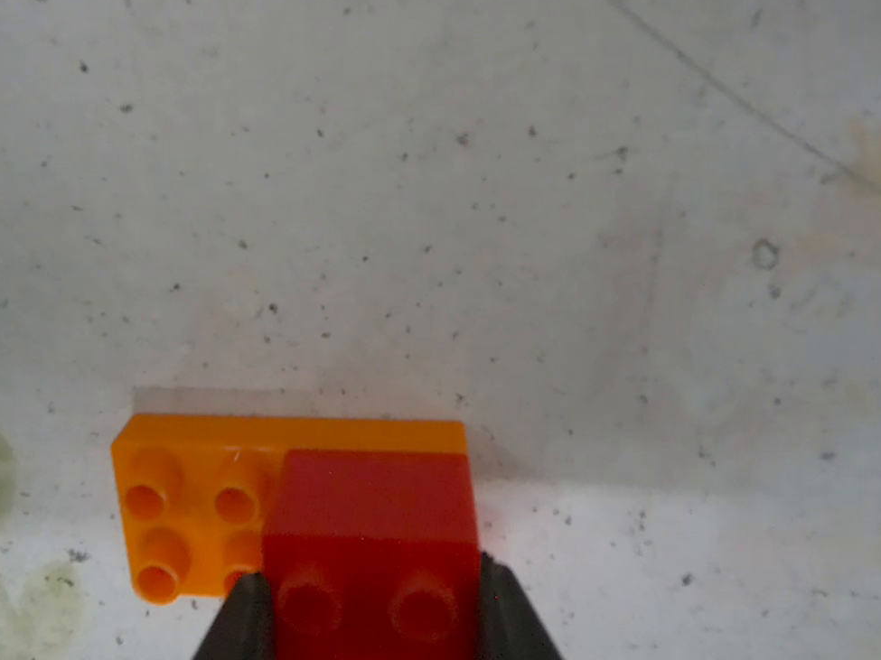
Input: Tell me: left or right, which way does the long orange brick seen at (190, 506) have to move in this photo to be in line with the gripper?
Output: right
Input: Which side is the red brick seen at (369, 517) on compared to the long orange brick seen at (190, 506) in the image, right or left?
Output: right
